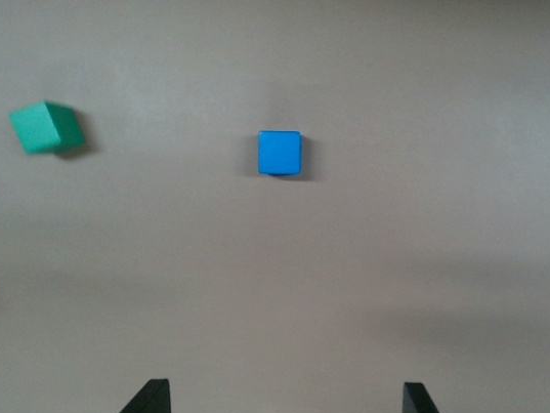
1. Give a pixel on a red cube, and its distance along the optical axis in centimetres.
Red cube not found
